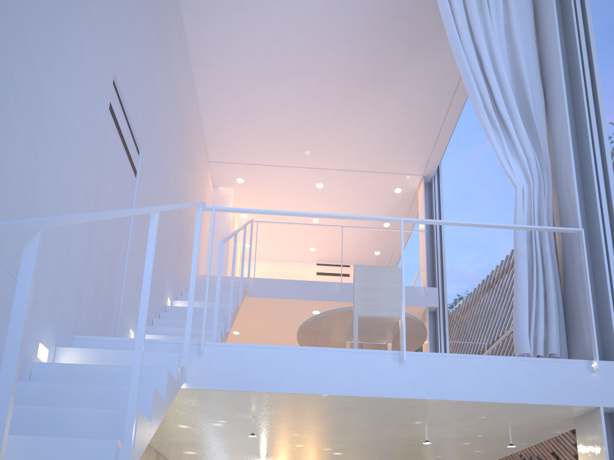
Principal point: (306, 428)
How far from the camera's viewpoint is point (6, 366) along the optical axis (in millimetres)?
551

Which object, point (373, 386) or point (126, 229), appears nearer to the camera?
point (373, 386)

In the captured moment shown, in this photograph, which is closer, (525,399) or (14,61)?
(14,61)

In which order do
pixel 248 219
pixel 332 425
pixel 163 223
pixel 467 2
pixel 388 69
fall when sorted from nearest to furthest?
1. pixel 332 425
2. pixel 467 2
3. pixel 163 223
4. pixel 388 69
5. pixel 248 219

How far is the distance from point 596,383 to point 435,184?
300 centimetres

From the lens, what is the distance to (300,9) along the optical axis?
2815 mm

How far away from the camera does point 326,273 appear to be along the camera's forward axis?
527 cm

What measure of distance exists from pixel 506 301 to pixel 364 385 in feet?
15.9

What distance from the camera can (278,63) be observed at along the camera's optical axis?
3.13 m

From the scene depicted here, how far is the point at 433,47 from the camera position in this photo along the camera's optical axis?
3004 mm

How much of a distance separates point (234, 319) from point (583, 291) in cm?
184

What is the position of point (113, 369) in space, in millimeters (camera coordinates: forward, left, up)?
(1350, 529, 160)

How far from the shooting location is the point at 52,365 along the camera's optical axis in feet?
4.41

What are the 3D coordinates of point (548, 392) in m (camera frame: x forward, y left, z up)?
(1.64, -0.80, 0.12)

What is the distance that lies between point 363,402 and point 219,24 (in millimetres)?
2704

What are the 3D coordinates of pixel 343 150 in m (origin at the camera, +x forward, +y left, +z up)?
(3.80, -0.28, 2.14)

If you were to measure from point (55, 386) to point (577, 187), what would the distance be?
75.6 inches

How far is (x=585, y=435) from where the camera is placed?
172 cm

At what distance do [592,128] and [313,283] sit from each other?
2119 mm

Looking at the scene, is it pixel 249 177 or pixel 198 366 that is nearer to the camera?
pixel 198 366

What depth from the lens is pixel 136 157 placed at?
2171mm

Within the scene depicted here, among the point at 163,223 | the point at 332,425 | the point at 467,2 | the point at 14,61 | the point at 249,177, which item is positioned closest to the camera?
the point at 14,61

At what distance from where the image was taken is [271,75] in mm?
3213
